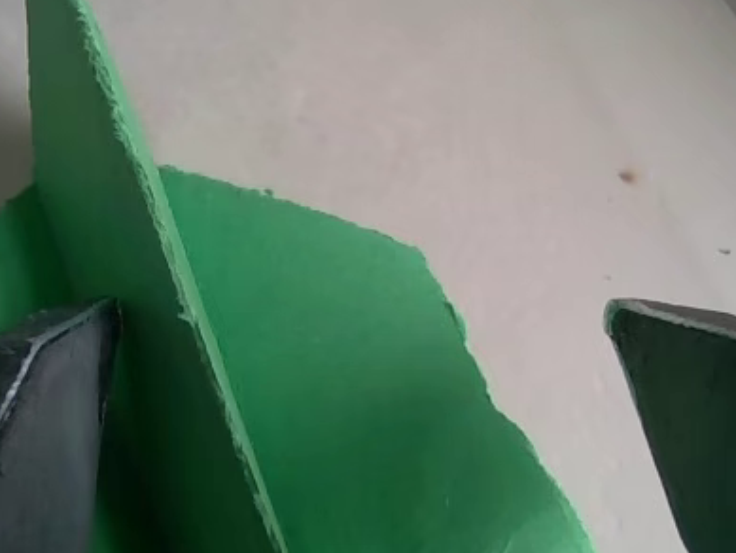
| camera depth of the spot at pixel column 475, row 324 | 13 cm |
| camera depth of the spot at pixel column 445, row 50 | 17 cm |
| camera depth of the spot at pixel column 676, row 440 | 9 cm |
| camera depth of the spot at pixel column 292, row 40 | 16 cm |
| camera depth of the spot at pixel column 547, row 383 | 13 cm |
